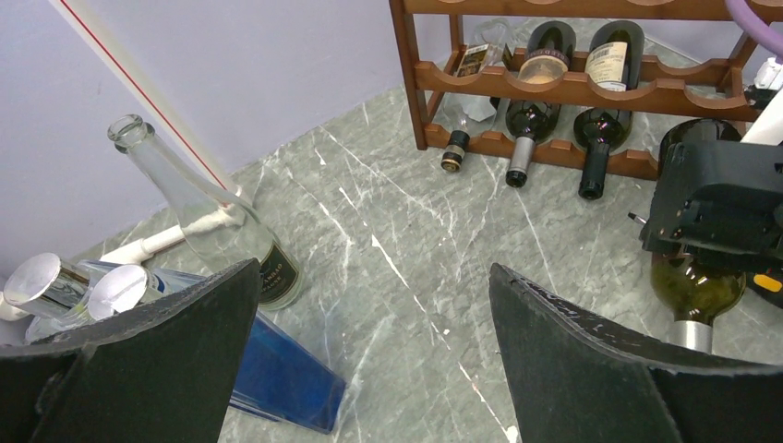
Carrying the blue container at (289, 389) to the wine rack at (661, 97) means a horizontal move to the right in the frame.
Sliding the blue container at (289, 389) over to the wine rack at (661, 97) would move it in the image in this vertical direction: up.
